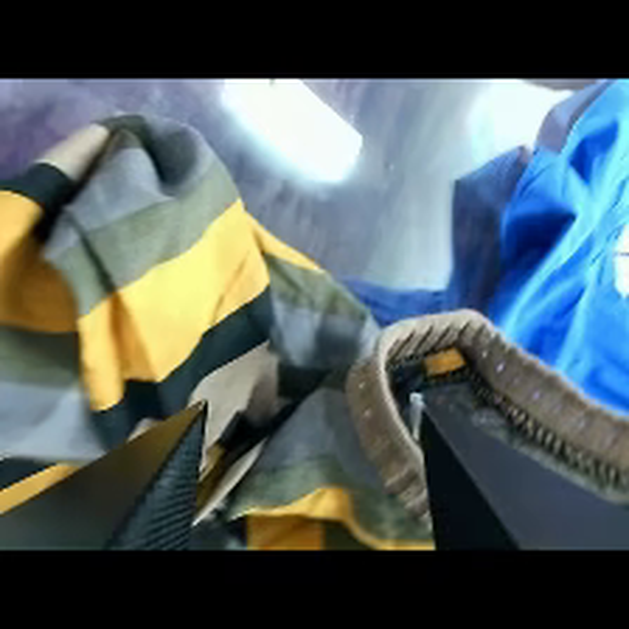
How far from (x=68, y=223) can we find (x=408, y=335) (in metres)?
0.109

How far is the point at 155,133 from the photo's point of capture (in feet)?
0.704

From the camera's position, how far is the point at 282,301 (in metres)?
0.265

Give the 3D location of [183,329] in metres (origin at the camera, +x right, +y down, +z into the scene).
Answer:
(-0.034, 0.002, 0.206)

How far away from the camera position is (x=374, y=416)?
0.640ft

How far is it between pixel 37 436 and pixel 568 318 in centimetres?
59.7

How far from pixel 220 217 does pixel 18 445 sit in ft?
0.299

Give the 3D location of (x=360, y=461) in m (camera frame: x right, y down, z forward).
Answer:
(0.022, 0.044, 0.218)

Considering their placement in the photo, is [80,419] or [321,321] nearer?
[80,419]

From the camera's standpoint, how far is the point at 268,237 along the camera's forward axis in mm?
266

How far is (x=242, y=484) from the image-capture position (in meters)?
0.226

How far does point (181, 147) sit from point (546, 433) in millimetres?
153

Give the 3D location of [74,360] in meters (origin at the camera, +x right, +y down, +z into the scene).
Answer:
(-0.060, 0.010, 0.184)

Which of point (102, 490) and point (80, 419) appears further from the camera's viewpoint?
point (80, 419)

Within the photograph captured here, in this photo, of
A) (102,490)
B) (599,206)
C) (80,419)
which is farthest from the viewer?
(599,206)

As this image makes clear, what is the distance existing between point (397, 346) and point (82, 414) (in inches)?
3.91

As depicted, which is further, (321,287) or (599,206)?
(599,206)

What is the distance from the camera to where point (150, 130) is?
0.215 m

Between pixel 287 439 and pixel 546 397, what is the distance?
87 mm

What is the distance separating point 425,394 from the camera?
24.5 centimetres

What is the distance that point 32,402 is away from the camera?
0.173 m

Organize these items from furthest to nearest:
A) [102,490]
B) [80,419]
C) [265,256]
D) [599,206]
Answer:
[599,206] > [265,256] > [80,419] > [102,490]

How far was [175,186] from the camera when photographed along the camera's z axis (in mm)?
205
